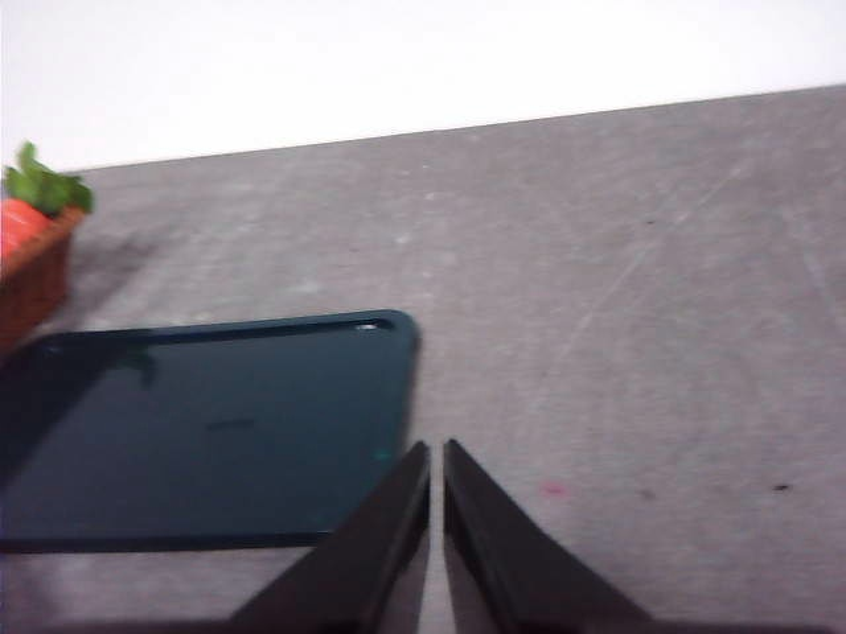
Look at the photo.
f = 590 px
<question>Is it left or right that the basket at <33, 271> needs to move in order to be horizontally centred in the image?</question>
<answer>right</answer>
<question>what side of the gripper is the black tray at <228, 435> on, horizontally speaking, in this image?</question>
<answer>left</answer>
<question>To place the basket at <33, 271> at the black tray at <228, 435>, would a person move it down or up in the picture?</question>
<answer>down</answer>
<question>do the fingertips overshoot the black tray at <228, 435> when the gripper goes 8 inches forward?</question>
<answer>yes</answer>
